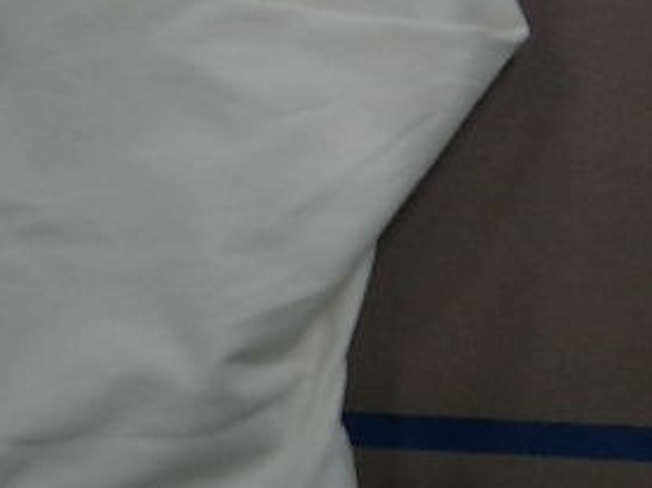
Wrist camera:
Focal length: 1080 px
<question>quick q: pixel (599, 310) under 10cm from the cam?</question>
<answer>no</answer>
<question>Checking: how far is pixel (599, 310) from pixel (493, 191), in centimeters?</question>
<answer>4.5cm</answer>
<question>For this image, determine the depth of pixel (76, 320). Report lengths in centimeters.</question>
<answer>Roughly 31.4cm from the viewpoint.</answer>
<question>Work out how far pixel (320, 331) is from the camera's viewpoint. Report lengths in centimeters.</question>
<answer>It's 31.1cm away.</answer>
